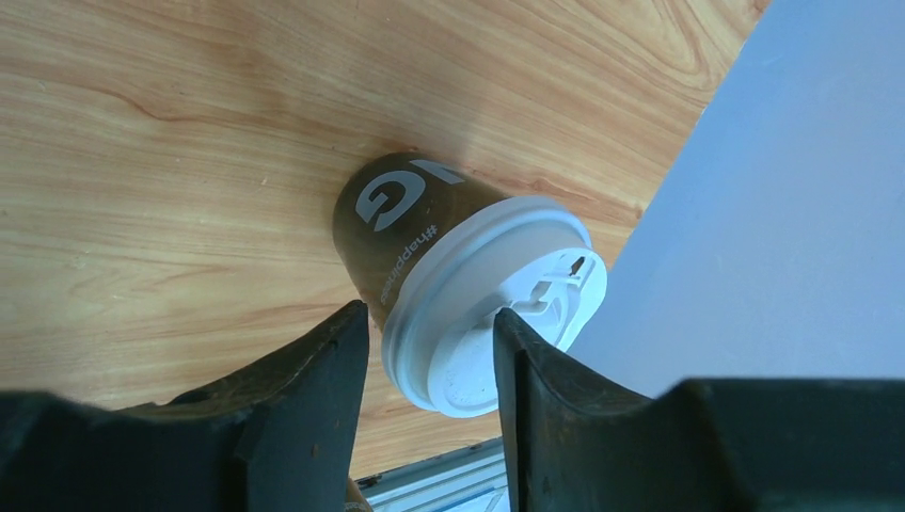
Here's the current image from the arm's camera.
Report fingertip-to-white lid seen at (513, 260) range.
1.3 inches
